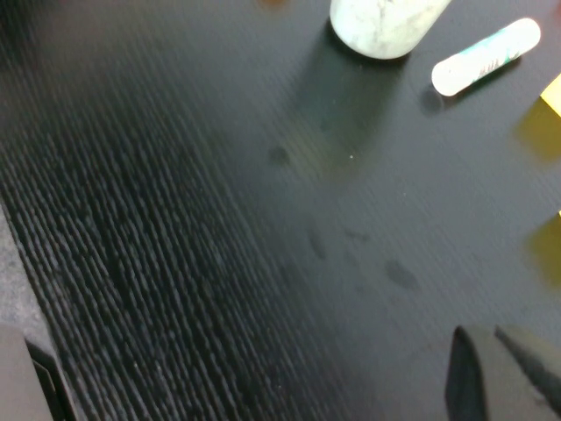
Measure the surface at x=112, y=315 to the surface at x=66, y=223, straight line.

5.0 cm.

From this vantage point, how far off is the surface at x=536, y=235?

28.7 cm.

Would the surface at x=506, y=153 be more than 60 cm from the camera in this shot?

No.

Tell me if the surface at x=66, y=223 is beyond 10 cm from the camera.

Yes.

